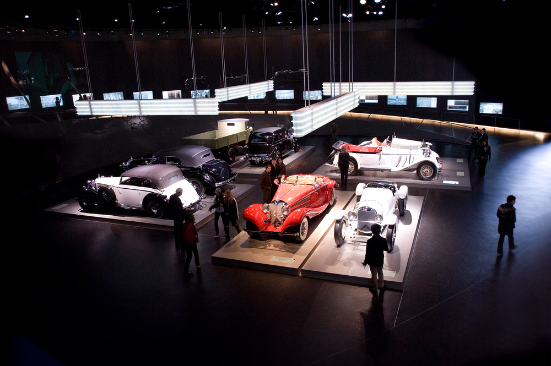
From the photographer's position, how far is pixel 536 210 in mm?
2574

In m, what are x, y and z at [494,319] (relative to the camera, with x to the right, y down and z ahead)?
(1.49, 0.93, 2.57)

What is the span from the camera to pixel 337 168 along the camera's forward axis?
51.3ft

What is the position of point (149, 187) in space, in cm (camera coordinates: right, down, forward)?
(-372, 13, 1112)

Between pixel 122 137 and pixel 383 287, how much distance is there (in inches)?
634

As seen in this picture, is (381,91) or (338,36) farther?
(338,36)

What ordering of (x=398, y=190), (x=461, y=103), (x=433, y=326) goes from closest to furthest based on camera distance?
(x=433, y=326)
(x=398, y=190)
(x=461, y=103)

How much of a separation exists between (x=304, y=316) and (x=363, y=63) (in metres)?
19.2

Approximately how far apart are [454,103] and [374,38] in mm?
5794

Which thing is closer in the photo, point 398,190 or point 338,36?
point 398,190

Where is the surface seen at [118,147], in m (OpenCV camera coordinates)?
(-7.84, -1.79, 18.89)

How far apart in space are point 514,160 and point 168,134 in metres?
19.2

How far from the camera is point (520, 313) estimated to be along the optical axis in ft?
8.11

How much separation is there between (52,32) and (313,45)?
1411 cm

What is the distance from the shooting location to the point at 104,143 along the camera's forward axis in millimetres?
18016

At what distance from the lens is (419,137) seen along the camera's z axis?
69.5 feet

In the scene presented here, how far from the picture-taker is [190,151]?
45.2 ft

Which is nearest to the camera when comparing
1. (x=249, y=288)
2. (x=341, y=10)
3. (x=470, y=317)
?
(x=470, y=317)

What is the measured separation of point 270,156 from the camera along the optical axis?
16500 millimetres

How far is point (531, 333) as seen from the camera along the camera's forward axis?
7.99ft

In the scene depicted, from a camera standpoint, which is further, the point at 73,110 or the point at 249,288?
the point at 73,110

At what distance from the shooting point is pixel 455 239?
29.4 ft

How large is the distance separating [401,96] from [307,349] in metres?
20.1
